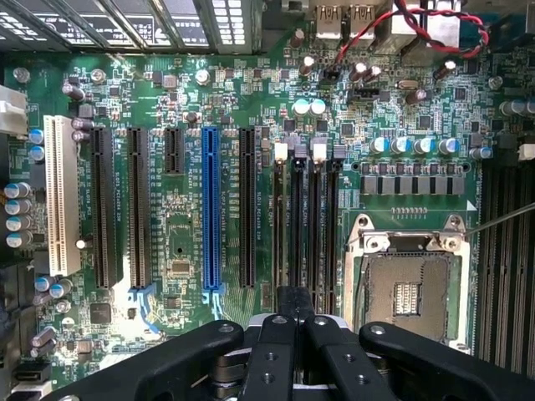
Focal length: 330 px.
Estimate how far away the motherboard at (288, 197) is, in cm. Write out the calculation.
Real size ≈ 27.2 cm
Endpoints: (17, 220), (481, 181)
Apparent size = √((481 - 17)² + (220 - 181)²) = 466 px
Distance from the camera = focal length × real size / apparent size = 330 × 27.2 / 466 = 19.3 cm
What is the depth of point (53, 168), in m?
0.175
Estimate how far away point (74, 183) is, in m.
0.185
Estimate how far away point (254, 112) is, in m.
0.191
